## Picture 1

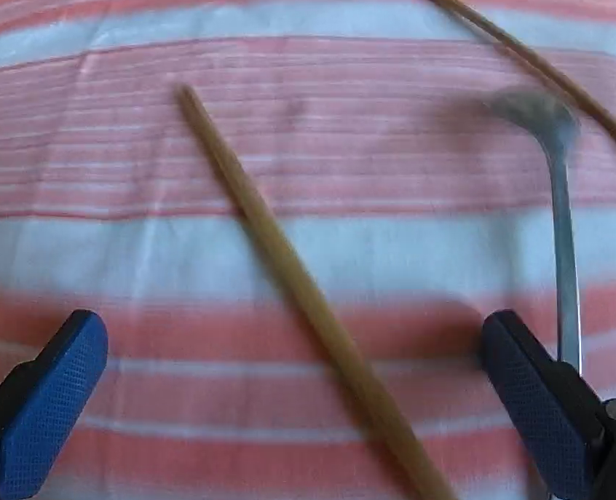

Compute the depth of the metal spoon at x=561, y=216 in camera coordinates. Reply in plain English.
Looks like 5.1 inches.
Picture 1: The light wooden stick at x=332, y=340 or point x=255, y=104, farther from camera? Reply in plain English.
I think point x=255, y=104.
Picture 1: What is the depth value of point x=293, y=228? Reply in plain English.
Its depth is about 5.1 inches.
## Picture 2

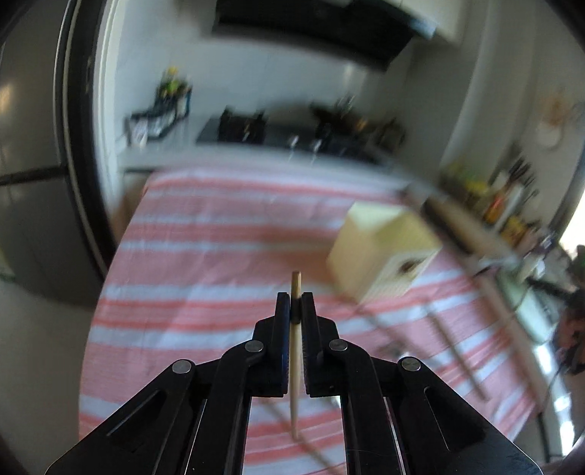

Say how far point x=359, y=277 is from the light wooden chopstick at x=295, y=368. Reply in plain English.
The distance is about 10.8 inches.
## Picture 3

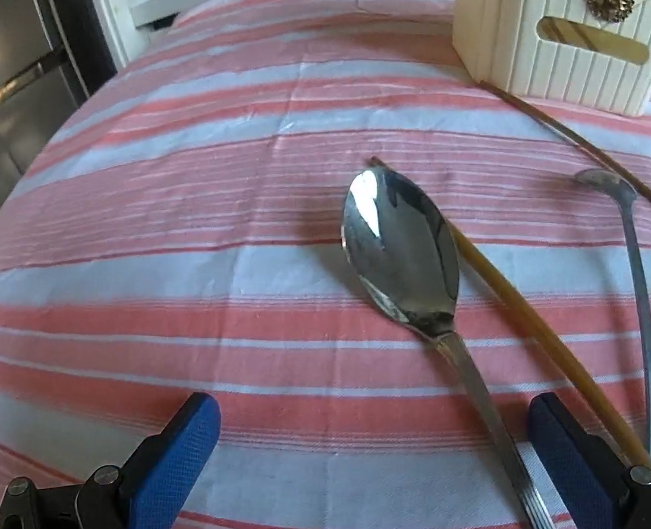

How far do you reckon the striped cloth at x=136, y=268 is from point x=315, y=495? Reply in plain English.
It comes to 5.0 inches.
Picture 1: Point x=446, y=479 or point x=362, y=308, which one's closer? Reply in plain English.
Point x=446, y=479 is the nearer one.
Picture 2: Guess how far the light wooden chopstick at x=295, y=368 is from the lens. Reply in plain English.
4.5 inches from the camera.
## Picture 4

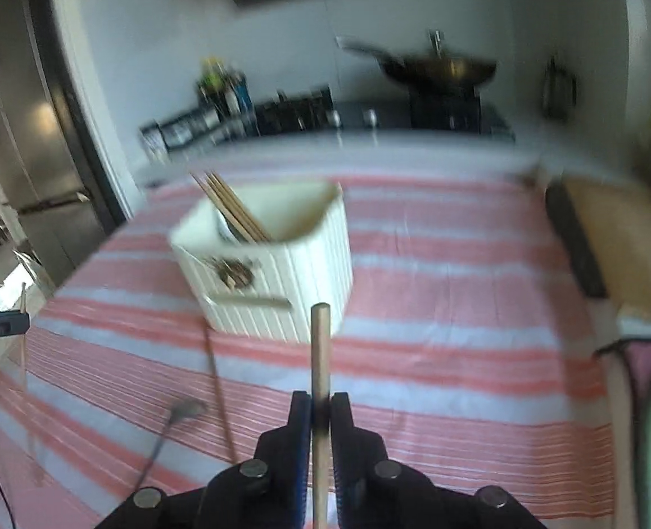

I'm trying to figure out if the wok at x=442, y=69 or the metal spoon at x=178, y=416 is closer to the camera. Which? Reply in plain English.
Should be the metal spoon.
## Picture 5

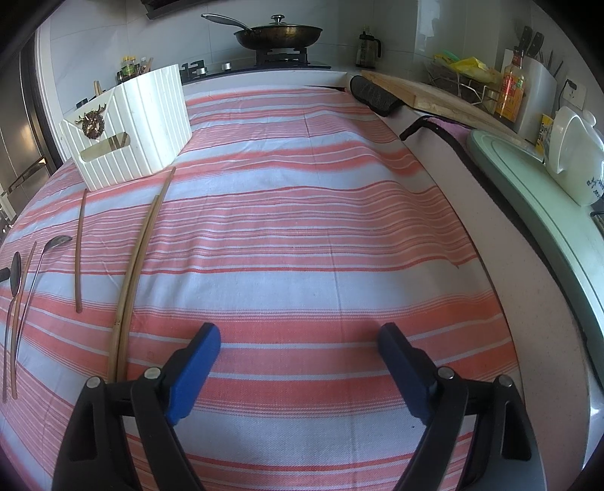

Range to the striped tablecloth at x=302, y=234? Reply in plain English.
It's roughly 6.2 inches from the lens.
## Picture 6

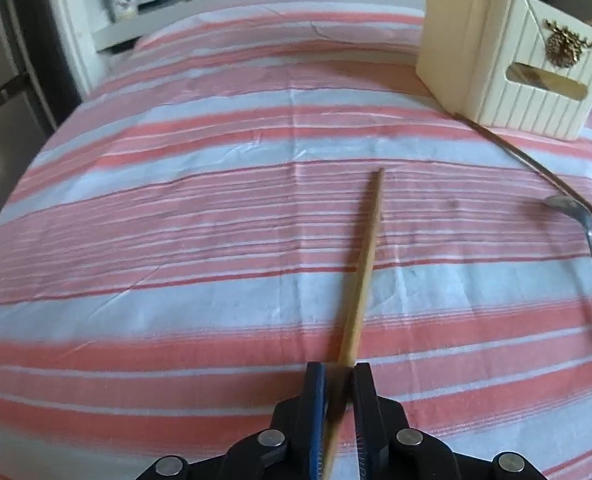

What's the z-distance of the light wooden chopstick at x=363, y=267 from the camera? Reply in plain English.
That's 6.0 inches.
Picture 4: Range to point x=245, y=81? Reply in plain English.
The depth is 46.4 inches.
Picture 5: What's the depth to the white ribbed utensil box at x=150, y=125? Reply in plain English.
The camera is 7.3 inches from the white ribbed utensil box at x=150, y=125.
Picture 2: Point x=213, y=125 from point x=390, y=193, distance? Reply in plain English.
Straight line: 30.1 inches.
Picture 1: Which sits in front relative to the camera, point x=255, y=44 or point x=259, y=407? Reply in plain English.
Point x=259, y=407, by the look of it.
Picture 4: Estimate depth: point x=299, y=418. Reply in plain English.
Approximately 4.0 inches.
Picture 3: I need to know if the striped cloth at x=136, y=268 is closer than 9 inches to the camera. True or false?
True.
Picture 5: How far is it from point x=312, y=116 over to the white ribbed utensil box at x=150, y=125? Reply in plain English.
Estimated: 9.1 inches.
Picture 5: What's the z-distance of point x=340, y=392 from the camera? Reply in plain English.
Approximately 3.8 inches.
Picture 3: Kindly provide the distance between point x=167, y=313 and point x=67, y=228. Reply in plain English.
It comes to 4.9 inches.
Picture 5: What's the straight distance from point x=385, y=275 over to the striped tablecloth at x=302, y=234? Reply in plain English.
They're about 2.4 inches apart.
